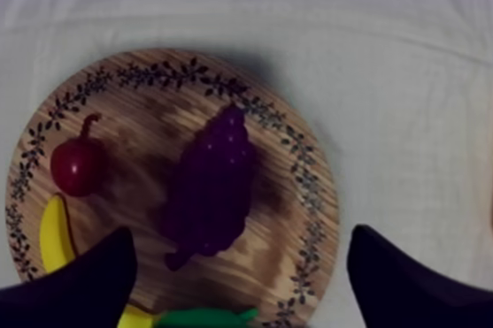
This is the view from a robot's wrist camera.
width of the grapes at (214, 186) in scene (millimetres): 62
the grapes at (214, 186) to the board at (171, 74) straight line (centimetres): 10
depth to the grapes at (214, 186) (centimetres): 24
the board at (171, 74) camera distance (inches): 10
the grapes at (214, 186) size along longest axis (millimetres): 127
